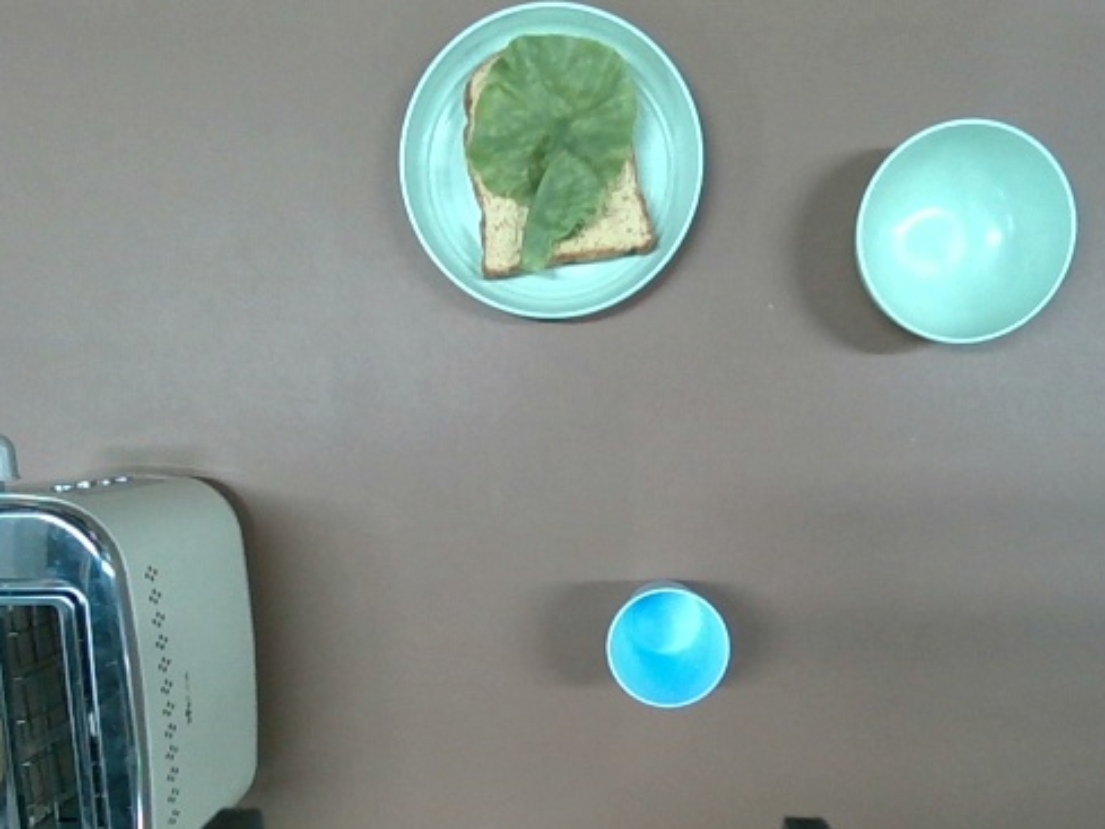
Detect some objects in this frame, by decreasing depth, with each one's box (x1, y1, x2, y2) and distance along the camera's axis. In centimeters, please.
blue cup: [606, 583, 730, 709], 62.0 cm
mint green plate: [400, 2, 703, 318], 58.6 cm
mint green bowl: [856, 120, 1076, 343], 58.3 cm
bread slice: [463, 54, 658, 278], 57.4 cm
green lettuce leaf: [468, 36, 637, 271], 55.9 cm

